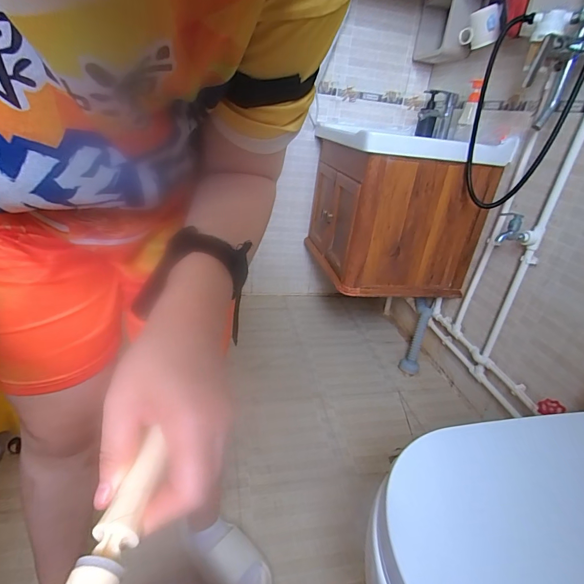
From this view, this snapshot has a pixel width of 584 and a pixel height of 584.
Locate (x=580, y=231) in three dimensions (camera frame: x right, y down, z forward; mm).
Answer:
(677, -141, 844)

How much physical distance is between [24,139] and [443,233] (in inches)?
44.39

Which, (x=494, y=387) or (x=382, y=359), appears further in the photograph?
(x=382, y=359)

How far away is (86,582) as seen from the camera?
0.143 metres

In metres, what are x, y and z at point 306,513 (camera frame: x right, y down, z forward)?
(0.034, 0.516, 0.834)

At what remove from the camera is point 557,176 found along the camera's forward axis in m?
0.871

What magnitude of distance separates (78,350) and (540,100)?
114.2 centimetres

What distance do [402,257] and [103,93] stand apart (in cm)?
106.2

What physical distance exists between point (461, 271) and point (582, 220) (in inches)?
15.80

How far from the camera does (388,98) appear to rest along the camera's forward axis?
1390 mm

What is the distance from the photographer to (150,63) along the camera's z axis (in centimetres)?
19.1

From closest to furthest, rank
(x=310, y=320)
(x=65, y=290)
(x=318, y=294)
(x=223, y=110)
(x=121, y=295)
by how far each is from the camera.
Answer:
(x=223, y=110) < (x=65, y=290) < (x=121, y=295) < (x=310, y=320) < (x=318, y=294)

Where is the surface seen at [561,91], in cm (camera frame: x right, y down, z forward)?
(59.9, -44.5, 80.1)

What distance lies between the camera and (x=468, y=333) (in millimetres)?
1191

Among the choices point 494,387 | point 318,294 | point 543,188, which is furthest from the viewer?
point 318,294

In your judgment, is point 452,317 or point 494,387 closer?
point 494,387

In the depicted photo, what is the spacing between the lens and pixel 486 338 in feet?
3.698

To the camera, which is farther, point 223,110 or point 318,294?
point 318,294

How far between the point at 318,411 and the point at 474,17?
1.239 m

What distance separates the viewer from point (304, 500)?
869mm

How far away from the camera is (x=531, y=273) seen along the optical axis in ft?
3.270

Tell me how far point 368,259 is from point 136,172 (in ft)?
3.089

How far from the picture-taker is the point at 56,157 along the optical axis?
23.1 cm
